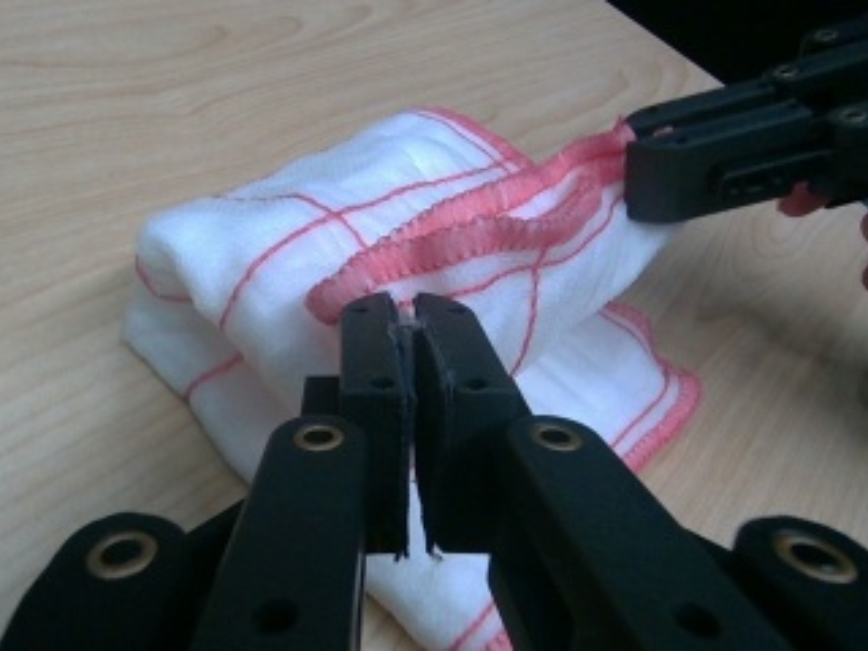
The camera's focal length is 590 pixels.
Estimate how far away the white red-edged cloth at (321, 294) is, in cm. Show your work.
Physical size ≈ 13.1 cm
Edge pixels: (130, 301), (629, 284)
Size in pixels = √((629 − 130)² + (301 − 284)²) = 499 px
Depth = focal length × physical size ÷ size in pixels = 590 × 13.1 ÷ 499 = 15.5 cm
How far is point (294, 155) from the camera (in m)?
0.220
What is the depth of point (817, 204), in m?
0.164
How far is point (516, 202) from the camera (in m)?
0.126
